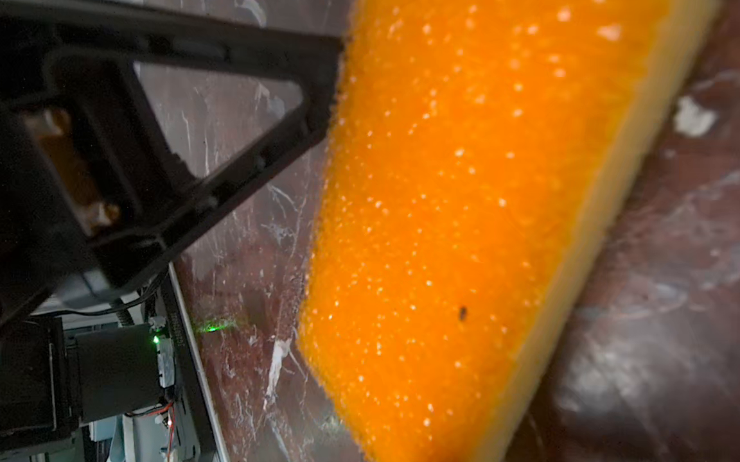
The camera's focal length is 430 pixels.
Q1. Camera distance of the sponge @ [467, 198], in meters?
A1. 0.075 m

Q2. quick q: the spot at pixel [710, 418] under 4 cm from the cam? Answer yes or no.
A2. no

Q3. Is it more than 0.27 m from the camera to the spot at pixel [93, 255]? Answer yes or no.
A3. no

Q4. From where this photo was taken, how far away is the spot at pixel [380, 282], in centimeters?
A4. 9.7 cm

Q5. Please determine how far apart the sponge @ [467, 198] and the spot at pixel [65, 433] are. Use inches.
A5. 13.9 in

